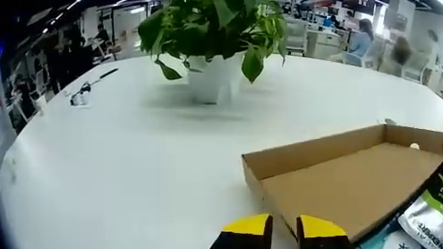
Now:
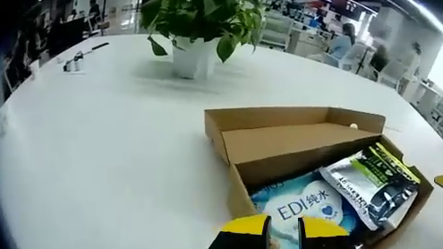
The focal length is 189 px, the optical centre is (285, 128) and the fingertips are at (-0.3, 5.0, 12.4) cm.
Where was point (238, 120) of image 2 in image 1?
[282, 161]
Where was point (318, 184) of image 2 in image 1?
[396, 235]
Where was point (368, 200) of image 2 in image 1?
out of view
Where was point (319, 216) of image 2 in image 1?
out of view
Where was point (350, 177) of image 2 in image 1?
[428, 221]
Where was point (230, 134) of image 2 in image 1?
[275, 183]
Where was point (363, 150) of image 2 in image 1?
[433, 179]
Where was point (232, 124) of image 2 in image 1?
[276, 169]
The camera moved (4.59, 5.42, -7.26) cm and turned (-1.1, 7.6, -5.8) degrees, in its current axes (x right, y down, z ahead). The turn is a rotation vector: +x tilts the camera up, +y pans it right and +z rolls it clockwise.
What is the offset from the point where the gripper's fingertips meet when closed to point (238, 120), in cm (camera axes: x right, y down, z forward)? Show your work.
In image 1: (282, 161)
Lens distortion: small
With the camera's turn undone = (282, 161) rotated by (1.1, -7.6, 5.8) degrees = (254, 156)
Disparity in y = 156 - 120 = 36 px
Pixels from centre = 156 - 128 = 28 px
Depth = (focal length * move down - pixels from centre * move ahead) / disparity = (189 * 5.42 - 28 * (-7.26)) / 36 = (1024.38 - (-203.28)) / 36 = 1227.66 / 36 = 34.1 cm
Right of the camera ≈ -8.7 cm
Down from the camera ≈ -1.5 cm
From the fingertips = (right, down, depth) - fingertips = (-8.7, -1.5, 34.1) - (-0.3, 5.0, 12.4) = (-8.4, -6.5, 21.7) cm
Would closing now pinch that exact spot? no
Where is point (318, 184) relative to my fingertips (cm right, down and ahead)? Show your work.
In image 1: (396, 235)
Lens distortion: too large to triangulate
Estimated depth ≈ 25.3 cm
Right of the camera ≈ 4.6 cm
Down from the camera ≈ 7.7 cm
From the fingertips = (right, down, depth) - fingertips = (4.6, 7.7, 25.3) - (-0.3, 5.0, 12.4) = (4.9, 2.7, 12.9) cm
Would closing now pinch that exact spot? no
